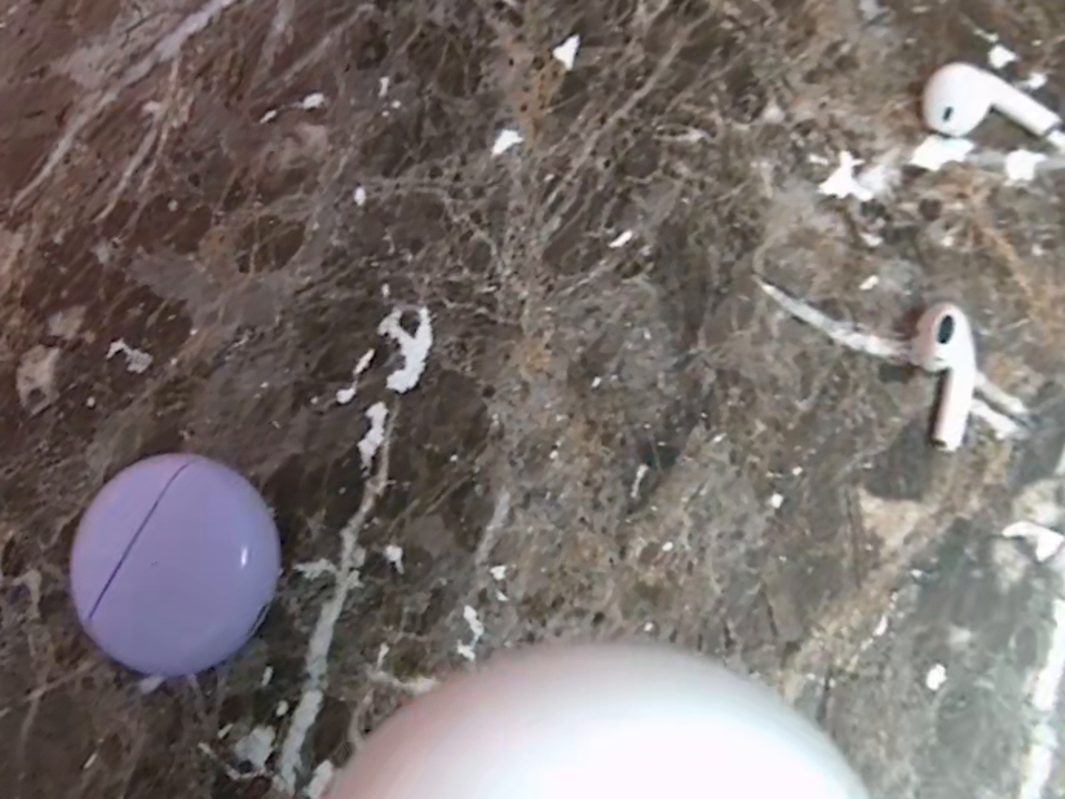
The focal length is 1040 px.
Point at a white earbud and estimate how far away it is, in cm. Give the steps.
Position in the image: (950, 341)
Edge pixels: (939, 306), (959, 445)
Size in the image = √((959 − 939)² + (445 − 306)²) = 140 px
Actual size ≈ 3.2 cm
Distance from the camera = focal length × actual size ÷ size in the image = 1040 × 3.2 ÷ 140 = 23.8 cm
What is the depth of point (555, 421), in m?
0.26
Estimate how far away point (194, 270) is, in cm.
27.9
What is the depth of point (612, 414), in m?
0.26
